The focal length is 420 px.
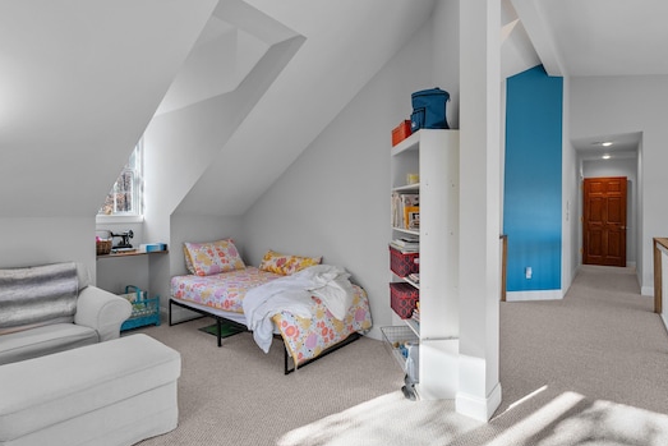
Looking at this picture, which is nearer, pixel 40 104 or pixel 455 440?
pixel 455 440

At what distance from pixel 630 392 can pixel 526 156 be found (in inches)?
126

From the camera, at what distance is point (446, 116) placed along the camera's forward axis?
2.76 metres

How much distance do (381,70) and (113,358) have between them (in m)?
2.98

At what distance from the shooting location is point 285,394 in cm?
276

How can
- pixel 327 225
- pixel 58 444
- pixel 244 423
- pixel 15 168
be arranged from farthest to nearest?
1. pixel 327 225
2. pixel 15 168
3. pixel 244 423
4. pixel 58 444

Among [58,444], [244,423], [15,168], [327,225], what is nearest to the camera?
[58,444]

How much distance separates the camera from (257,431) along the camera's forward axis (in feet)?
7.64

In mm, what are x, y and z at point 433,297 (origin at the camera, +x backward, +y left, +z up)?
(-2646, -634, -467)

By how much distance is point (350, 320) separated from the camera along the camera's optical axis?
362 cm

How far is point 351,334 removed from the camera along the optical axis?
12.1ft

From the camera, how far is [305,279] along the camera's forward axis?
12.1 ft

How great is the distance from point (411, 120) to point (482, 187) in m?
0.76

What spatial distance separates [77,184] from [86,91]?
1055 mm

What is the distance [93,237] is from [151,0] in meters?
2.35

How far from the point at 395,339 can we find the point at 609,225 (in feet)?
23.0

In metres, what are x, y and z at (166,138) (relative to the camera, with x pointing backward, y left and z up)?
(-4.36, 1.72, 0.87)

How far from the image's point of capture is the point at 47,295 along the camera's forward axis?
10.0 feet

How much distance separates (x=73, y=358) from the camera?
2287 mm

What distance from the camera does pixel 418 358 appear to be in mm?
2750

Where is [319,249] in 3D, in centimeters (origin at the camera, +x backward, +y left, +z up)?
(-427, 14, -27)

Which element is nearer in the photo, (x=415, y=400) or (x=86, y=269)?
(x=415, y=400)
